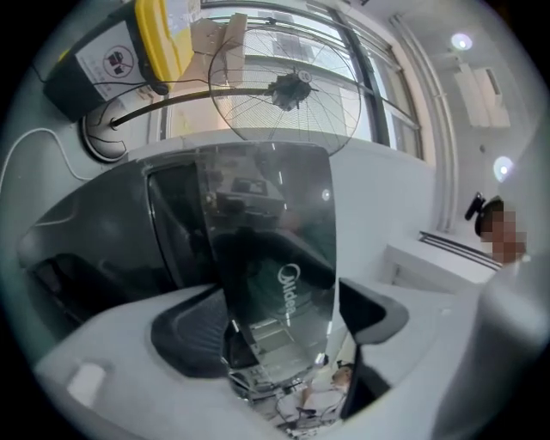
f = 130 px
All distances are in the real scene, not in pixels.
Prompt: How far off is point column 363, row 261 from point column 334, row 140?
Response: roughly 1.24 m

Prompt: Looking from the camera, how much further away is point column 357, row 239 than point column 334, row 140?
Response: roughly 0.30 m

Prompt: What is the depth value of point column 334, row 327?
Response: roughly 1.36 m

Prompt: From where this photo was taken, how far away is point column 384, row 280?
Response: roughly 1.56 m

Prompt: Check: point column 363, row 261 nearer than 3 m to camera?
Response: yes

